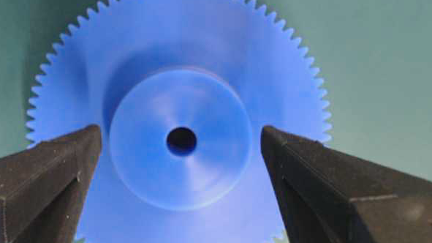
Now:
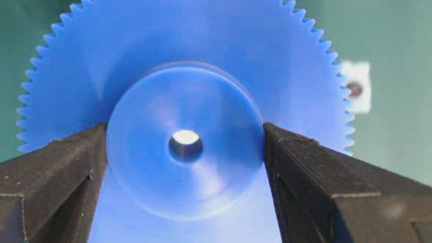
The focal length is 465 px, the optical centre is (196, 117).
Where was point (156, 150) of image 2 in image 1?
moved
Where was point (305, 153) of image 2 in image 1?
on the gripper
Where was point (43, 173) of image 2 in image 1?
on the gripper
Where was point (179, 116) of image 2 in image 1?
moved
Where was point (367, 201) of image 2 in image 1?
on the gripper
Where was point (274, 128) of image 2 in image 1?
moved
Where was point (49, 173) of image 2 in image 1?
on the gripper
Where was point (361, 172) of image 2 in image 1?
on the gripper
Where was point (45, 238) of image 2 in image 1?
on the gripper
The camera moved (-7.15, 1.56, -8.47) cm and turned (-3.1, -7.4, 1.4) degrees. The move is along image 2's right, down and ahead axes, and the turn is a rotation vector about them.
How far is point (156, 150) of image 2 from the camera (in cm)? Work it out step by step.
In image 1: it moved, so can't triangulate
Estimated depth ~ 15.5 cm
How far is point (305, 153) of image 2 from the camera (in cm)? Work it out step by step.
In image 1: it moves with the camera, so can't triangulate
Estimated depth ~ 12.8 cm
